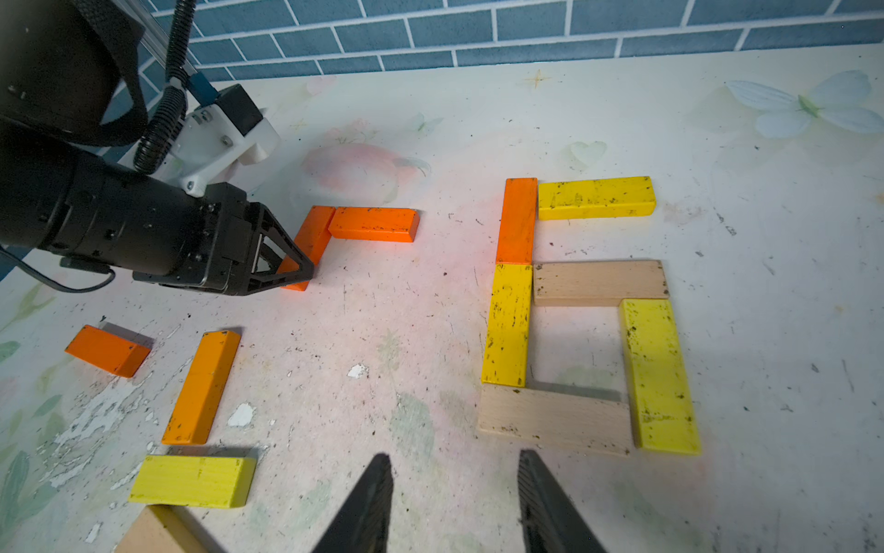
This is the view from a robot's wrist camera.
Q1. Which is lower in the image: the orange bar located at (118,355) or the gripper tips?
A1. the gripper tips

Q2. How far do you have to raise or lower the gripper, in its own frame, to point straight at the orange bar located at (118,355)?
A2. down by 9.9 cm

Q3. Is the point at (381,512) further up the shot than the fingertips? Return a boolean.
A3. false

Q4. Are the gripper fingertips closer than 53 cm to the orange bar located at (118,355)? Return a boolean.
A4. true

